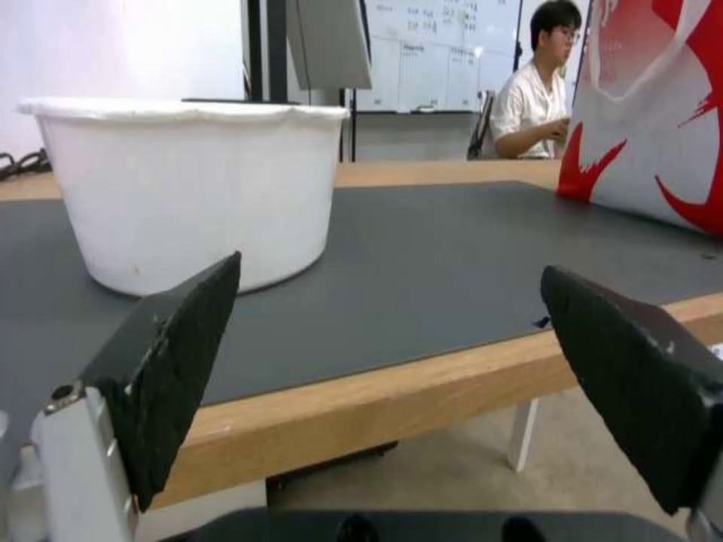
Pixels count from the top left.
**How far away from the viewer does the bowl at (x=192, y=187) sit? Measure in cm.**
21.7 cm.

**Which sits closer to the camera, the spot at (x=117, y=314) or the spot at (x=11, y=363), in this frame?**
The spot at (x=11, y=363).

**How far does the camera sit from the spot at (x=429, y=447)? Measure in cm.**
126.1 cm.

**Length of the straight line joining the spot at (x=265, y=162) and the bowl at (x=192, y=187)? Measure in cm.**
4.6 cm.

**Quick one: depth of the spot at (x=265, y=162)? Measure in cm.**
23.3 cm.

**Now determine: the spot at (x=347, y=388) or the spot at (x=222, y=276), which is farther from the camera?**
The spot at (x=347, y=388).

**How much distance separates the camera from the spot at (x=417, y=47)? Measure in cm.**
283.9 cm.

